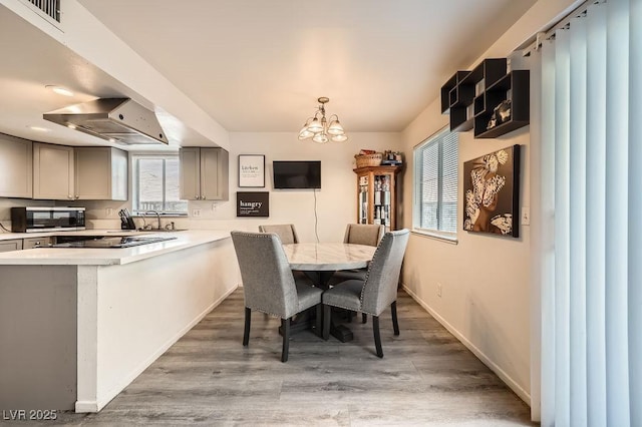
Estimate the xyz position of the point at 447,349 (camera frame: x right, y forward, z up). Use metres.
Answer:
(1.03, 2.34, -1.11)

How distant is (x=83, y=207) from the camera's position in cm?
423

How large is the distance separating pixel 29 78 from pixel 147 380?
221 centimetres

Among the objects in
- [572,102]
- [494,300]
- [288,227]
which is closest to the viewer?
[572,102]

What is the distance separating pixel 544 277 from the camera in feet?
4.80

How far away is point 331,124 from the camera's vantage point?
268 centimetres

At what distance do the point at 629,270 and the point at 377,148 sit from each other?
3.45 m

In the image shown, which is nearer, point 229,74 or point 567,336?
point 567,336

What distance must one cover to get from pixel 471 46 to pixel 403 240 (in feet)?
4.89

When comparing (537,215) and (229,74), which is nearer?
(537,215)

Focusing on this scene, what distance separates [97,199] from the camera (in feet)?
13.7

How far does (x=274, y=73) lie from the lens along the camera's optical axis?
2441mm

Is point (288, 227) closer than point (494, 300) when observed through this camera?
No

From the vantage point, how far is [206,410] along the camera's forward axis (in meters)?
1.63

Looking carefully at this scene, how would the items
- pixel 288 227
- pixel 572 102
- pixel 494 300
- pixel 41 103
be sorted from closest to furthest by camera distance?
pixel 572 102 → pixel 494 300 → pixel 41 103 → pixel 288 227

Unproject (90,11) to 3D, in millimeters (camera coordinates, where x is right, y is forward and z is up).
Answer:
(-1350, 1688, 1185)

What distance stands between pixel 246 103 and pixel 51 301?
2393 mm

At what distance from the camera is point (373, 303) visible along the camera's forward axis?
2.19 m

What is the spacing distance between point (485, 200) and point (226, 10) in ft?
6.91

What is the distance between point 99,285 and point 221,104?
2254 mm

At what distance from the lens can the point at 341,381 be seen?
190 centimetres

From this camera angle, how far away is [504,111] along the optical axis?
1699 mm

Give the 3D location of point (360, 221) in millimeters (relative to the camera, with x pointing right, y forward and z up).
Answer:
(578, 4203, -110)
